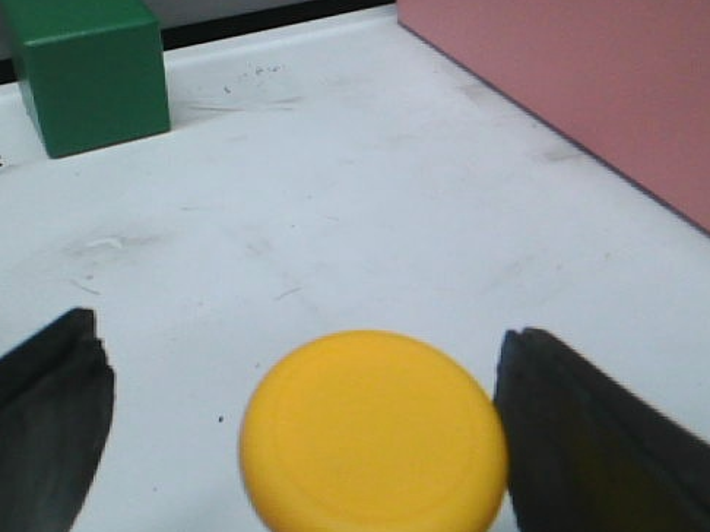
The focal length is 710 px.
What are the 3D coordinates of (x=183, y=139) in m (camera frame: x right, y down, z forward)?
(-0.069, -0.051, 0.281)

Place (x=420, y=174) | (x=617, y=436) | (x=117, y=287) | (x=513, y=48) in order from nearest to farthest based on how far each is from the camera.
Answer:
(x=617, y=436) → (x=117, y=287) → (x=420, y=174) → (x=513, y=48)

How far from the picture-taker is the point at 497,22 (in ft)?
0.981

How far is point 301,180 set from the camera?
267 mm

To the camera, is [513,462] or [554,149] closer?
[513,462]

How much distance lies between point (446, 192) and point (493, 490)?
0.589 ft

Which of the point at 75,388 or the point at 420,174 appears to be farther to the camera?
the point at 420,174

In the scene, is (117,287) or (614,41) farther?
(614,41)

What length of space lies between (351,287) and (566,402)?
0.135 m

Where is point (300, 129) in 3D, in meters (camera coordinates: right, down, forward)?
(-0.023, -0.057, 0.293)

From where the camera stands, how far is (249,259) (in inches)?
9.21

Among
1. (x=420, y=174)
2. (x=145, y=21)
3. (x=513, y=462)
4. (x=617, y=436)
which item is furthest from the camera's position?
(x=420, y=174)

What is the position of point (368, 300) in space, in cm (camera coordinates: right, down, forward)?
(0.4, 1.1, 22.5)

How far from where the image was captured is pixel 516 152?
0.288m

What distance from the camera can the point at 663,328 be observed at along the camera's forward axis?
22.5 cm

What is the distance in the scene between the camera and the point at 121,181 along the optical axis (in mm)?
258

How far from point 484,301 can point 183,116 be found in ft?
0.490

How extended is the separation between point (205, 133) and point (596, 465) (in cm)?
22.8

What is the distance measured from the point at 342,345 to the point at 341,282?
118 millimetres

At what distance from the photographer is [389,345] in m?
0.112

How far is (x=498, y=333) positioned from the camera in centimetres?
21.9

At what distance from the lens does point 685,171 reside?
24.9 centimetres

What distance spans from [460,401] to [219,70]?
0.838ft
